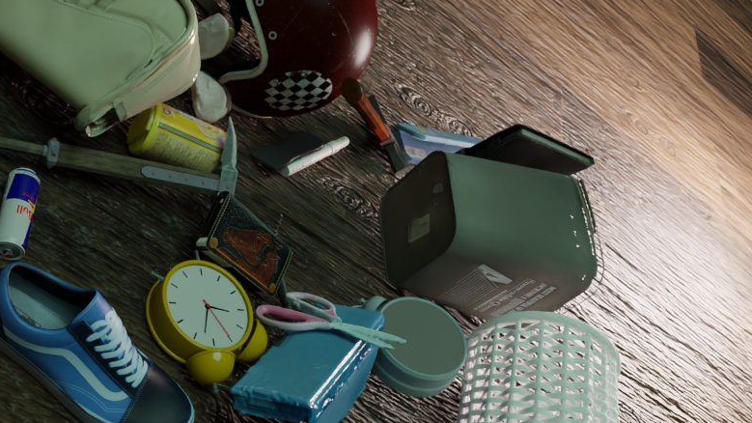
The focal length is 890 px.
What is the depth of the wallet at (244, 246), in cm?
100.8
